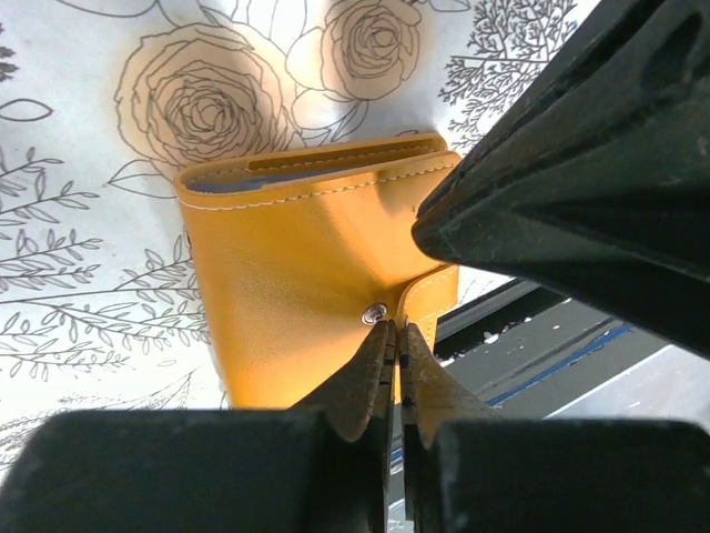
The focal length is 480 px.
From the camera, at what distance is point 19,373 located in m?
0.141

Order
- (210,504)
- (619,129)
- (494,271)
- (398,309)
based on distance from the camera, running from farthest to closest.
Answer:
1. (398,309)
2. (494,271)
3. (619,129)
4. (210,504)

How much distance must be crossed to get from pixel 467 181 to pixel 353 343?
8.3 cm

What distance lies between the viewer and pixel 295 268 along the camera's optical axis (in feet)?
0.449

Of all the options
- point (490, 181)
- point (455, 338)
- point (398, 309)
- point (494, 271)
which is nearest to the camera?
point (490, 181)

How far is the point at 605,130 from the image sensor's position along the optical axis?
2.39 inches

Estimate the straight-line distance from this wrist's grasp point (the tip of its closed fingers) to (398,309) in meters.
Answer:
0.011

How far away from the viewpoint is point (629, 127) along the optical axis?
0.059 metres

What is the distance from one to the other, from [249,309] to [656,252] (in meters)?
0.105

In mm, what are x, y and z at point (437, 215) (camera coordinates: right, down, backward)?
(19, -11, -105)

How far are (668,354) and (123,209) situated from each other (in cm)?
37.2

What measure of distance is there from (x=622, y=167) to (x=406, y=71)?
0.072m

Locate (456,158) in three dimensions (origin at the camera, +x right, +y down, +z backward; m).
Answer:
(0.029, -0.031, -0.134)

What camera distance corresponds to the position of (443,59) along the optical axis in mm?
126

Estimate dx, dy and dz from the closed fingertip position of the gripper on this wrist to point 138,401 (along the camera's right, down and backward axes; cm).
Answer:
(-8.5, 2.5, -1.7)

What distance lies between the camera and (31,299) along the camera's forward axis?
128 mm

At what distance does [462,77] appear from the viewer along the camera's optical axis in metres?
0.131

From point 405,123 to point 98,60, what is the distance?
7.4cm

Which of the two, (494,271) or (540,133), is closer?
(540,133)

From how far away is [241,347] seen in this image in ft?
0.486

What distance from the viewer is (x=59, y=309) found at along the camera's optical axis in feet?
0.436

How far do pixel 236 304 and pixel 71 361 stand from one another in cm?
5.2

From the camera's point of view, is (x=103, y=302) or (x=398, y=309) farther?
(x=398, y=309)

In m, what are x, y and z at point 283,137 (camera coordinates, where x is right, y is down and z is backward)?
(-0.018, -0.033, -0.124)

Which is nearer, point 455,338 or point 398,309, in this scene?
point 398,309

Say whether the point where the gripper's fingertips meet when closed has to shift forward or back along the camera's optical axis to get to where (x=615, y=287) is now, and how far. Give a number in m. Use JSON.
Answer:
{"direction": "back", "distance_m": 0.056}

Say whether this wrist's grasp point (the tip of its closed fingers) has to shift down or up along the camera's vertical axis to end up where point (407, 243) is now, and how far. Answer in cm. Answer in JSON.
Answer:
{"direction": "up", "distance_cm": 2.7}
